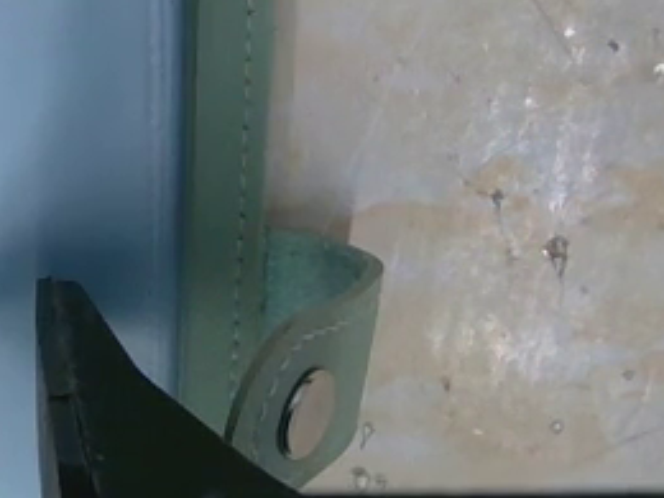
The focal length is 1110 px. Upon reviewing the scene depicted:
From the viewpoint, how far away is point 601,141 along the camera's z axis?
0.15 meters

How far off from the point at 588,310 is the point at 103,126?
0.07 metres

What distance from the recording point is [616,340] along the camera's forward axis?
161 millimetres

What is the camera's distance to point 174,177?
0.15 meters

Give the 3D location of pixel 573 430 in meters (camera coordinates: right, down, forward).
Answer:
(0.031, 0.024, 0.165)

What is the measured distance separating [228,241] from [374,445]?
0.04 metres

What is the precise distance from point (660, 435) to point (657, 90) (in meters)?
0.05

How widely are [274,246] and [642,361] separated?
0.165 ft

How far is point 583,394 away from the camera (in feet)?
0.54

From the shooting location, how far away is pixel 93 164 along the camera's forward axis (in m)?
0.14

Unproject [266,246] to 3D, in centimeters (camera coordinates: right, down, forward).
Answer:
(-0.9, 0.0, 15.2)

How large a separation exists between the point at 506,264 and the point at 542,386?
1.8 cm

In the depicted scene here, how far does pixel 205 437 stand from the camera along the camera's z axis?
0.307 ft

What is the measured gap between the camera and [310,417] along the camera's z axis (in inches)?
6.20

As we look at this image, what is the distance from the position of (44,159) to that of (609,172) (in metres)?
0.07

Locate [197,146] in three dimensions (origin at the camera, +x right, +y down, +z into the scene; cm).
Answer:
(-1.8, -1.4, 14.8)

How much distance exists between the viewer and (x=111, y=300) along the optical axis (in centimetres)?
15.0

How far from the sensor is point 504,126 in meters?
0.15

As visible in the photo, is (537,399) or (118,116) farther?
(537,399)
